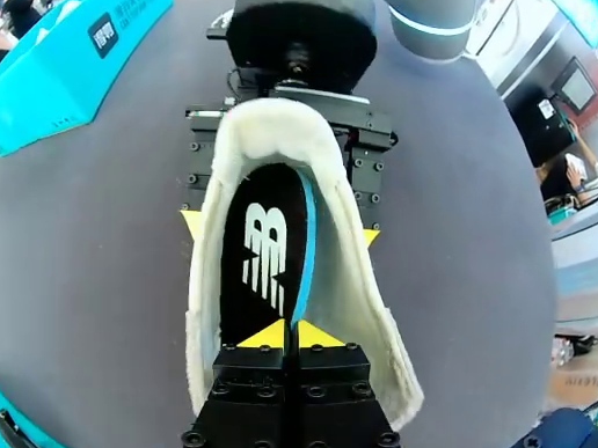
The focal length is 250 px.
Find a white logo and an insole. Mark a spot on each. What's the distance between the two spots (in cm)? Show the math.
White logo: at (264, 227), depth: about 12.5 cm
Insole: at (267, 266), depth: about 12.3 cm
Offset across the image: about 2.0 cm
Depth offset = 12.5 - 12.3 = 0.2 cm
Straight-line distance = sqrt(offset across the image^2 + depth offset^2) = sqrt(2.0^2 + 0.2^2) = 2.0 cm
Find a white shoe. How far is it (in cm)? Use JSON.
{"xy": [262, 133], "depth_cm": 8.4}
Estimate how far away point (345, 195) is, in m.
0.099
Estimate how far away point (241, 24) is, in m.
0.073
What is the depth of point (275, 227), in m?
0.124
